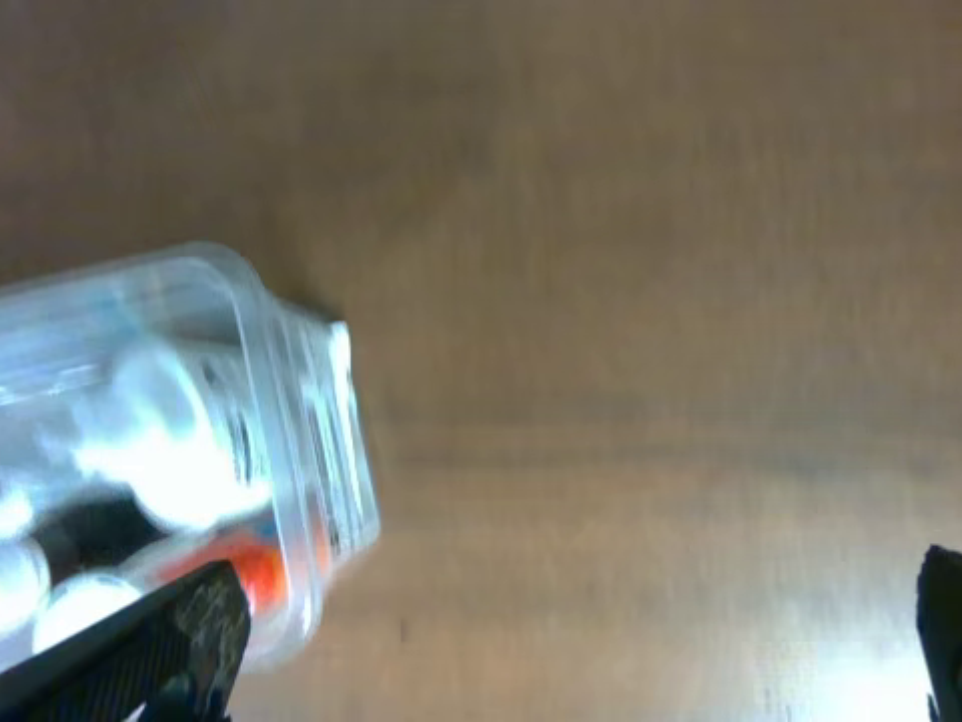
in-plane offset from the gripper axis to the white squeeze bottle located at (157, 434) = Left by 126 mm; down by 35 mm.
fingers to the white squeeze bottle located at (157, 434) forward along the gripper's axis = 103 mm.
